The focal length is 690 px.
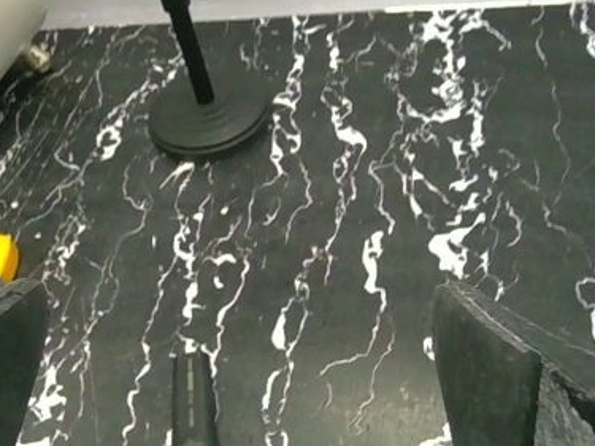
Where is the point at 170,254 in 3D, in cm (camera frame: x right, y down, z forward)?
(-9.7, 2.4, 51.9)

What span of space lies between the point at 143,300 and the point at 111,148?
0.568 ft

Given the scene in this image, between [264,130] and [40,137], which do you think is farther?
[40,137]

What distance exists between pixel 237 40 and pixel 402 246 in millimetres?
306

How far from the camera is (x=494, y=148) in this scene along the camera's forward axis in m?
0.538

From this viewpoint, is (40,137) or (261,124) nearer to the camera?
(261,124)

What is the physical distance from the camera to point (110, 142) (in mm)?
612

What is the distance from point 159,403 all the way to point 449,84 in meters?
0.354

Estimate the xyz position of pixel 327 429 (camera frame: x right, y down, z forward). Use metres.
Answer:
(0.018, 0.124, 0.415)

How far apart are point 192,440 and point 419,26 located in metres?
0.437

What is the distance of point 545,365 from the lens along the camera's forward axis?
95mm

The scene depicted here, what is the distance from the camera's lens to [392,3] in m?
0.679

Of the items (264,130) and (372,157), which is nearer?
(372,157)

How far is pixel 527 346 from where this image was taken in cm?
10.2

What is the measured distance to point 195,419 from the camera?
1.362 ft

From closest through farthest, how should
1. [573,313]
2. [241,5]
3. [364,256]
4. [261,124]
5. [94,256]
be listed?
[573,313]
[364,256]
[94,256]
[261,124]
[241,5]

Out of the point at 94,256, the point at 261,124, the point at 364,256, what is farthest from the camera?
the point at 261,124

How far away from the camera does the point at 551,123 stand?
0.547 m

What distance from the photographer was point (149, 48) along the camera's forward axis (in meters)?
0.694

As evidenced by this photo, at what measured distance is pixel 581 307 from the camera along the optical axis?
0.442m

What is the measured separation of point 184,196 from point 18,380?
42.9 centimetres

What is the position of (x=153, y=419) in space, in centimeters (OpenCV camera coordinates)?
(-9.2, 12.5, 43.5)

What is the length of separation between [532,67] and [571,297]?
0.232m
